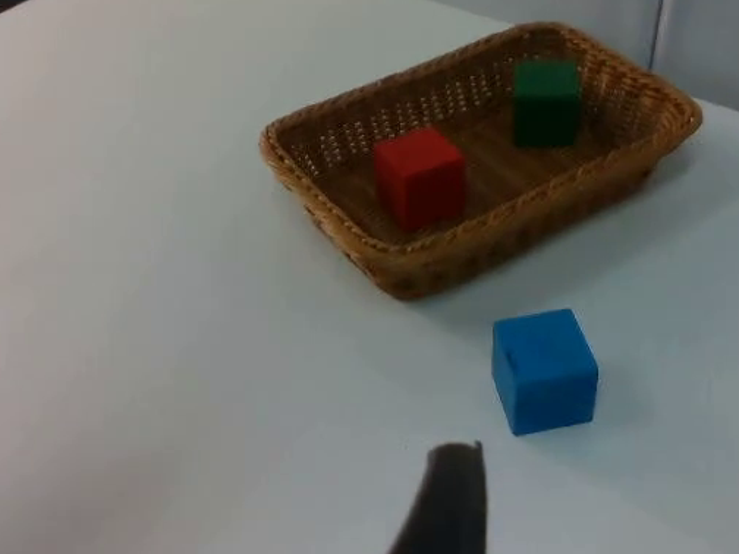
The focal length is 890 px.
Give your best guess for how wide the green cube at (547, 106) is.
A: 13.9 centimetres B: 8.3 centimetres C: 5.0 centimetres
C
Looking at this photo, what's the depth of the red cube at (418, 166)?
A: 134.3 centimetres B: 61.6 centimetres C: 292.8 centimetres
B
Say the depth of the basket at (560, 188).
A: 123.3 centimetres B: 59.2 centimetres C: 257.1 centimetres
B
